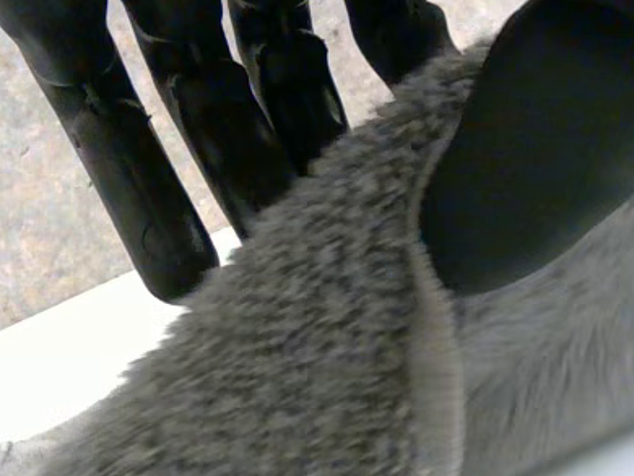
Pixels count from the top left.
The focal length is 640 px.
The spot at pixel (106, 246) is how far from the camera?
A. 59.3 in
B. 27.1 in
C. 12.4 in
B. 27.1 in
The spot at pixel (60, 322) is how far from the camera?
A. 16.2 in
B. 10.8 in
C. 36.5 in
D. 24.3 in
D. 24.3 in
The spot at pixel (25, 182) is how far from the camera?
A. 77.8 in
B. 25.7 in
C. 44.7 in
B. 25.7 in
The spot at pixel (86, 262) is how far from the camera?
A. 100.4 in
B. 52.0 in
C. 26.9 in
C. 26.9 in
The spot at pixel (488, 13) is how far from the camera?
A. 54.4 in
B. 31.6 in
B. 31.6 in
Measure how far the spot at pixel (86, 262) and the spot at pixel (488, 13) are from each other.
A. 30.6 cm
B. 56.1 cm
B. 56.1 cm
